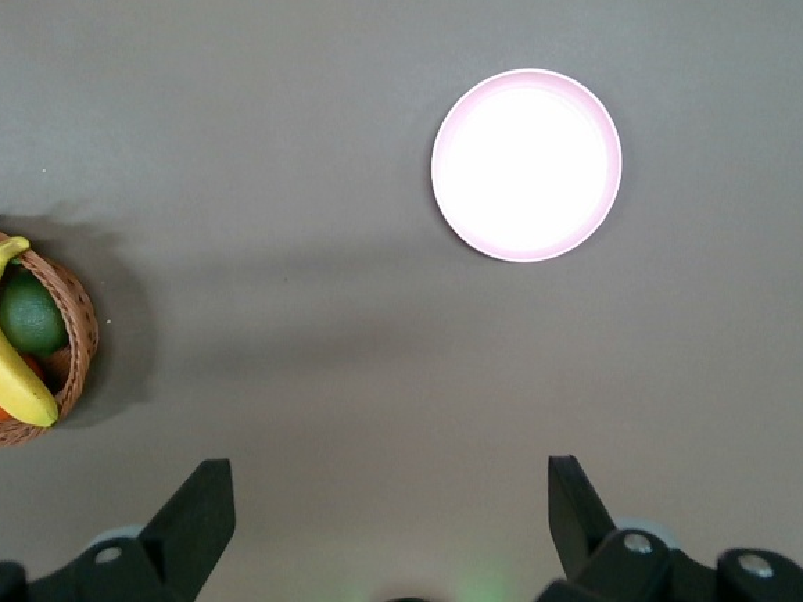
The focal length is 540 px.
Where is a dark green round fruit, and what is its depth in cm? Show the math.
Location: (29, 316)
Edges: (7, 281), (50, 352)
Apparent size = √((50 − 7)² + (352 − 281)²) = 83 px
Actual size ≈ 8.3 cm
Depth = focal length × actual size / apparent size = 540 × 8.3 / 83 = 54.0 cm
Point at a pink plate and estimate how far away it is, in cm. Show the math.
Location: (526, 154)
Edges: (526, 70), (526, 261)
Apparent size = 261 − 70 = 191 px
Actual size ≈ 19.6 cm
Depth = focal length × actual size / apparent size = 540 × 19.6 / 191 = 55.4 cm
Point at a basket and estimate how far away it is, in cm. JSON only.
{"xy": [67, 366], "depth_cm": 59.5}
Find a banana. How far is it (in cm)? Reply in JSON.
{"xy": [9, 380], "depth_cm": 52.4}
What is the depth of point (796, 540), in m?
0.659
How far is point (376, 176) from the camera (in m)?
0.580
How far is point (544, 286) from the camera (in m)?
0.601
